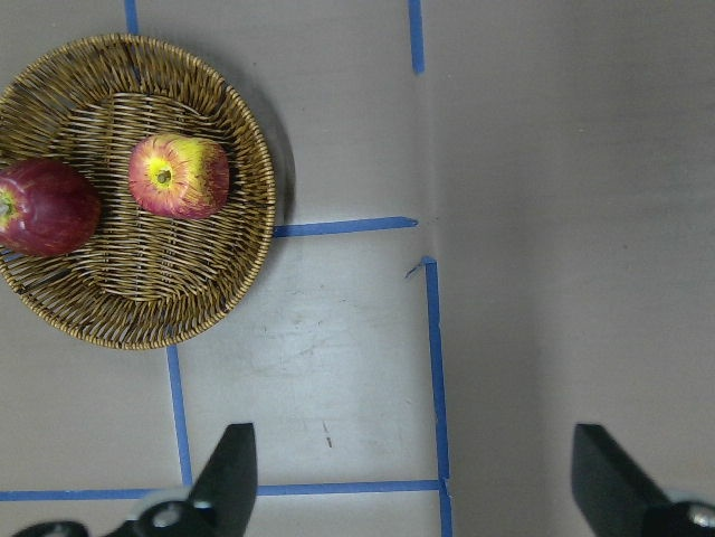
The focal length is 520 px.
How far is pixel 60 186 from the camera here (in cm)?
39.5

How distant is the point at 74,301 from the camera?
0.45 m

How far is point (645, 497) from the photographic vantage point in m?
0.11

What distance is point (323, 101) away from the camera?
428 mm

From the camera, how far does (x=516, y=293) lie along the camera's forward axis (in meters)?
0.44

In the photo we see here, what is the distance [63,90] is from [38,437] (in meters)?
0.32

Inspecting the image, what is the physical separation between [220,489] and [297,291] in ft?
1.15

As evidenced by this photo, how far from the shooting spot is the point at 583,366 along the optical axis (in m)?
0.45

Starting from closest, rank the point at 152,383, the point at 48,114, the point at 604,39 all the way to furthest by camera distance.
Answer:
1. the point at 604,39
2. the point at 48,114
3. the point at 152,383

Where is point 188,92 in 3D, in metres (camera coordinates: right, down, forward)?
(-0.145, -0.142, 0.425)

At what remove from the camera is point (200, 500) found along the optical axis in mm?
105

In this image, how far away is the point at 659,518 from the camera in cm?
10.4

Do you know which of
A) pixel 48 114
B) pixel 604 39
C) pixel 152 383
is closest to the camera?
pixel 604 39

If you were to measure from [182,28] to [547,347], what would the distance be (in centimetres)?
40.5

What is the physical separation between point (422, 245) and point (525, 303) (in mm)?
100

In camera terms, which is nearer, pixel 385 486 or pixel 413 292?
pixel 413 292

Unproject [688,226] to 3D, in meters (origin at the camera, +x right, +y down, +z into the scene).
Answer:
(0.261, -0.033, 0.422)

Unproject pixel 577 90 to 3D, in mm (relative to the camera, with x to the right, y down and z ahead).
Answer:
(166, -140, 412)

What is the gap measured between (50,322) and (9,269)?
5.7 cm

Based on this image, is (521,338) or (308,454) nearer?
(521,338)

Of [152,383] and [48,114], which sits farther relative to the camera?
[152,383]

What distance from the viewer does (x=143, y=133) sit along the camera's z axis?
0.44 m

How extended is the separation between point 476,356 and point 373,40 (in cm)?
27.5
